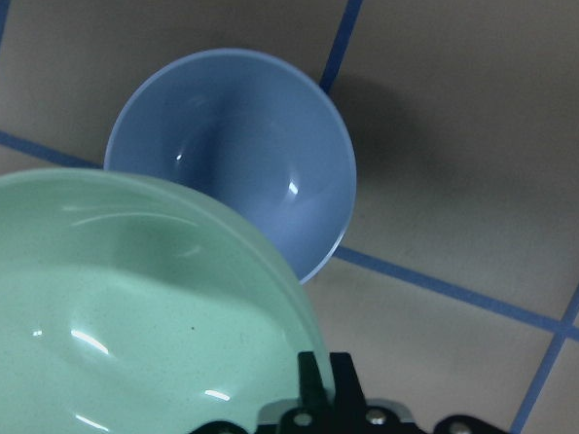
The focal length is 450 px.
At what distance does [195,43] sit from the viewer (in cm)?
32.5

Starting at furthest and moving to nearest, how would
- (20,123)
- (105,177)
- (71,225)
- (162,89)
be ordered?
(20,123) → (162,89) → (71,225) → (105,177)

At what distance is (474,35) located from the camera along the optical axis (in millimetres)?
318

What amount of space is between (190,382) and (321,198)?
15.2 centimetres

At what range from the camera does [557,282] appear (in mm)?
345

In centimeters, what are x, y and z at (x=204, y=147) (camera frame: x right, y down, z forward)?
(-6.0, -5.0, 32.2)

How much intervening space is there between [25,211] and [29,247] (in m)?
0.02

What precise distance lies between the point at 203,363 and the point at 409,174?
0.21 metres

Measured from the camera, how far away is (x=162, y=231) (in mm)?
187

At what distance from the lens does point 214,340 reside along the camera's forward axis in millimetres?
200

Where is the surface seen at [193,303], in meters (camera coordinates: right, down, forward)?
(-0.042, 0.038, 0.197)

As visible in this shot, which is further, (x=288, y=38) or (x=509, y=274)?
(x=509, y=274)

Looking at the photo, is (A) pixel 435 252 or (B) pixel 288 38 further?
(A) pixel 435 252

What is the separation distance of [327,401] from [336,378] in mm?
14

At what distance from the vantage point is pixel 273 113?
309mm

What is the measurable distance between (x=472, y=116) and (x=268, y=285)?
225 mm

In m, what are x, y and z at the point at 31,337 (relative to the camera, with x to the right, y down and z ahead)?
(-0.111, 0.052, 0.194)

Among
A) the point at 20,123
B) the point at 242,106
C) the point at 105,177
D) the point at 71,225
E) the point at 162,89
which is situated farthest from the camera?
the point at 20,123

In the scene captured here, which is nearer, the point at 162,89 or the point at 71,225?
the point at 71,225

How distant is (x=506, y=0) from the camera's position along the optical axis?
1.029ft

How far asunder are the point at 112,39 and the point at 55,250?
0.20 meters

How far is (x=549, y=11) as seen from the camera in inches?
12.36

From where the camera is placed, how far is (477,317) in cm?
35.2
